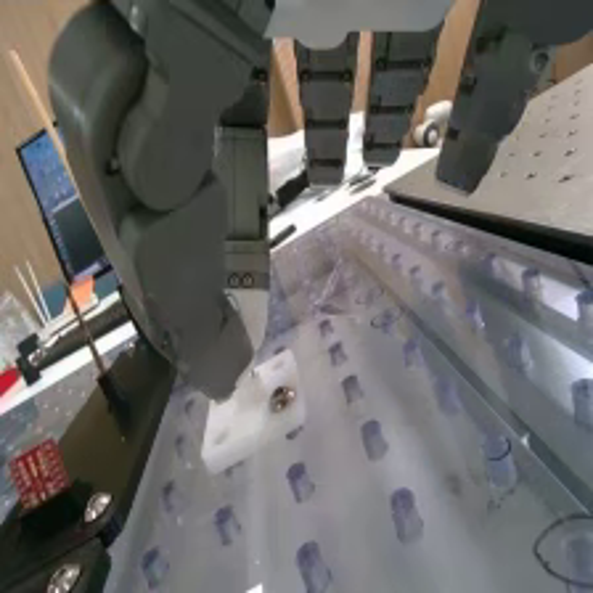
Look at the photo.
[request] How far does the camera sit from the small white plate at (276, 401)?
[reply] Around 13.2 centimetres.
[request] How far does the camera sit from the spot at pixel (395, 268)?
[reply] Around 19.5 centimetres.
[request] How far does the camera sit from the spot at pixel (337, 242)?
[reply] Around 28.6 centimetres.
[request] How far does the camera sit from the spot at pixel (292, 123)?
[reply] Around 245.6 centimetres.
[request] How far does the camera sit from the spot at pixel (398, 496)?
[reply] Around 9.0 centimetres.
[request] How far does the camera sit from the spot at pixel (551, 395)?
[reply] Around 9.2 centimetres.
